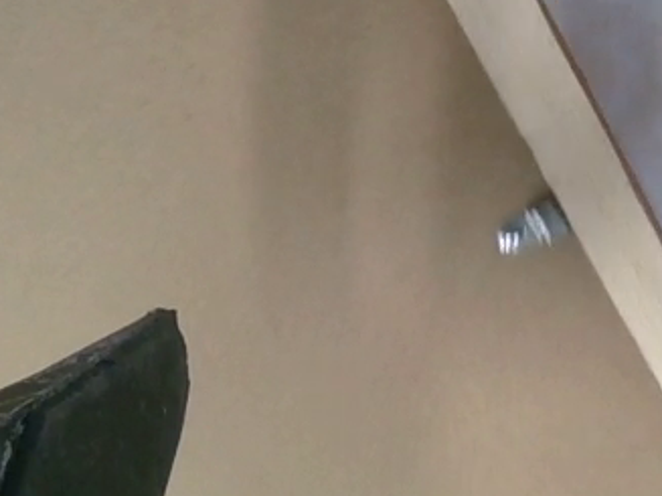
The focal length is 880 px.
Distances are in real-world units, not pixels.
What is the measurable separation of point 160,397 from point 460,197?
0.084 m

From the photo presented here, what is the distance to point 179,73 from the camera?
0.646 feet

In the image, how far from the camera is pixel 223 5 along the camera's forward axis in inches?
7.43

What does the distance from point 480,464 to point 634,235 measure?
72 mm

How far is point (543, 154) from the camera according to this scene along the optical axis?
0.186 m

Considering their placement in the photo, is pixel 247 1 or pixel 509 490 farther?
pixel 509 490

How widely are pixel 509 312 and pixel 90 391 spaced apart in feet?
0.371

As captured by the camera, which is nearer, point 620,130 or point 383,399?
point 620,130

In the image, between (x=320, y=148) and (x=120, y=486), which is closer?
(x=120, y=486)

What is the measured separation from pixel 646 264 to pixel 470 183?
0.044m

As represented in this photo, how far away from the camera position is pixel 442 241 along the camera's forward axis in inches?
7.84

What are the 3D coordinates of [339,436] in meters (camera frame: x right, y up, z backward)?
(0.003, -0.047, -0.226)

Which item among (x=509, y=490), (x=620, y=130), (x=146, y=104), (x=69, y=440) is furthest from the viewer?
(x=509, y=490)

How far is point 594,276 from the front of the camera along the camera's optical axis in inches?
7.66

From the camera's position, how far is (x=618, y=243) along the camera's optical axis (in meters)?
0.190

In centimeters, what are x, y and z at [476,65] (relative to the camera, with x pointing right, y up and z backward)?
(3.1, 3.9, -18.2)

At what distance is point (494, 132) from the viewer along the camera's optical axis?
186 millimetres

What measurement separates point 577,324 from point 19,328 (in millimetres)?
137

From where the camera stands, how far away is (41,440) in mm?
102

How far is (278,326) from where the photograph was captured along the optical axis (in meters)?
0.217

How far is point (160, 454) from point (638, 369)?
11.6 centimetres

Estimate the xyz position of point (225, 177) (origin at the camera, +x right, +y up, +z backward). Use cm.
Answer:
(-2.3, 1.6, -20.4)

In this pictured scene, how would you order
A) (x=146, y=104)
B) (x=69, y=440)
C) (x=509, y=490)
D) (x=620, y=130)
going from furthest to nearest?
(x=509, y=490), (x=146, y=104), (x=620, y=130), (x=69, y=440)
